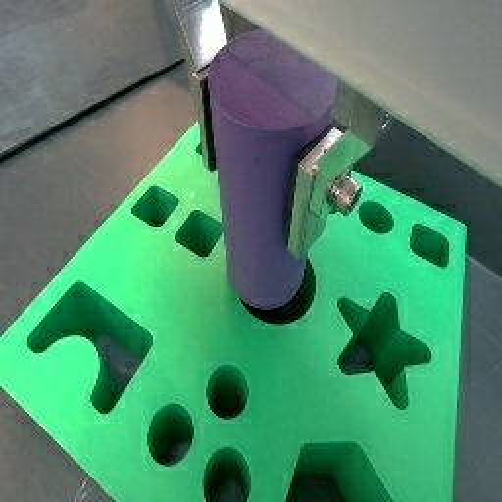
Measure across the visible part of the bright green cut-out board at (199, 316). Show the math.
Real span ≈ 25.5 cm
Endpoints: (30, 307), (459, 330)
Span in the image = √((459 − 30)² + (330 − 307)²) = 430 px
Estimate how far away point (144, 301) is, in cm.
18.3
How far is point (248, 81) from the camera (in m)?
0.119
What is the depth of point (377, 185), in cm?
24.8
